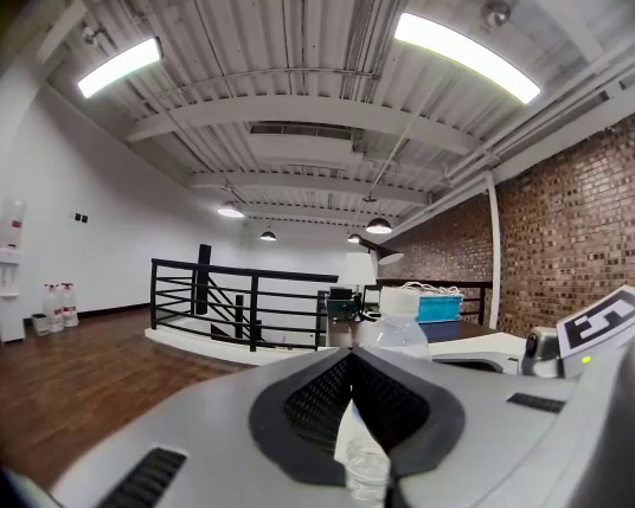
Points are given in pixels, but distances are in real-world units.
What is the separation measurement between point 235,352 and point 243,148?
2986 mm

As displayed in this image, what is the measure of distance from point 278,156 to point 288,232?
9.617 ft

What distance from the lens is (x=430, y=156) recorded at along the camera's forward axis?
7.471ft

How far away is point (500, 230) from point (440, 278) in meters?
1.454

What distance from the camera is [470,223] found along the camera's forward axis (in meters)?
2.195

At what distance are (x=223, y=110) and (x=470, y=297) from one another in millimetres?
4095

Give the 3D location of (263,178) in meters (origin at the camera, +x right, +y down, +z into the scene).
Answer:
(-1.093, -1.512, 3.424)

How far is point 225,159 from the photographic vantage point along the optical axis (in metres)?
2.989

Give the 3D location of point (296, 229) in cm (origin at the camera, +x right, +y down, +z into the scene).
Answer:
(-61.9, -74.2, 531.5)

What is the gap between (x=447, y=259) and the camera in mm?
2688

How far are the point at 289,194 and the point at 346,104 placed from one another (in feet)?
9.291

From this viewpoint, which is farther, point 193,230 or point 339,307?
point 193,230

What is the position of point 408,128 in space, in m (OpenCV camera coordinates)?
(0.899, -1.326, 1.501)

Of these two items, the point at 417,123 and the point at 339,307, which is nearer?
the point at 339,307

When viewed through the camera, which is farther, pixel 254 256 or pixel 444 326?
pixel 254 256

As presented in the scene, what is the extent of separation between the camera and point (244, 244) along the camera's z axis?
5248 mm

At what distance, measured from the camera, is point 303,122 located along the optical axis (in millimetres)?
2042

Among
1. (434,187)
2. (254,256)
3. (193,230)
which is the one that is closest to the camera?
(434,187)

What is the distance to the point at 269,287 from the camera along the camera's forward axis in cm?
521.8

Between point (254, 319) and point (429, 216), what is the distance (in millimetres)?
3703

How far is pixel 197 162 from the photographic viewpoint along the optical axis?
3022mm

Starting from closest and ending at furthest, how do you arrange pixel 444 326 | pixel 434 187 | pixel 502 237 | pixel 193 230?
pixel 444 326
pixel 502 237
pixel 434 187
pixel 193 230

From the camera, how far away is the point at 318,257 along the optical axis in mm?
5190
